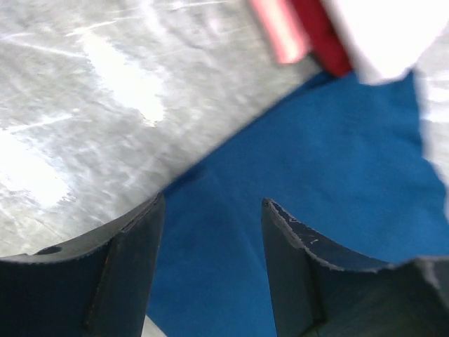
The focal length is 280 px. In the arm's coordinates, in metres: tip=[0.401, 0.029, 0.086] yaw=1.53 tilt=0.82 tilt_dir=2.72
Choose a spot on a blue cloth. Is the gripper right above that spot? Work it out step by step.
Blue cloth: at (335, 152)
Spot straight below the gripper: (182, 180)
Gap right in the image ≈ 0.143 m
Gap up in the image ≈ 0.021 m
Image right, in the arm's axes = (cos(yaw), sin(yaw)) = (cos(1.53), sin(1.53)) = (0.041, 0.999)
Image up, in the arm's axes = (-sin(yaw), cos(yaw)) = (-0.999, 0.041)
Move = gap right × image right + gap up × image up = 0.143 × (0.041, 0.999) + 0.021 × (-0.999, 0.041) = (-0.015, 0.144) m
New position = tip + move = (0.401, 0.029) + (-0.015, 0.144) = (0.386, 0.173) m
Distance to move = √((-0.015)² + 0.144²) = 0.145 m
Lined up (within 0.02 m)? 0.145 ≥ 0.02, so no
